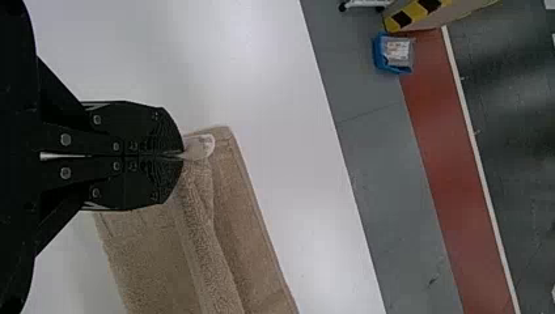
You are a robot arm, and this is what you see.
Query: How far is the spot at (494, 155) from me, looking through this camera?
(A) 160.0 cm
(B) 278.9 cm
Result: (B)
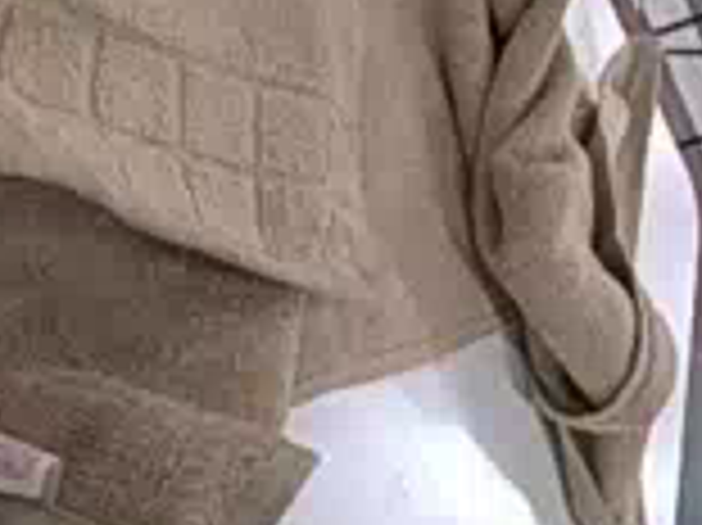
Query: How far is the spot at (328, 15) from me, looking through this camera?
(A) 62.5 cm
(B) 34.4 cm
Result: (B)
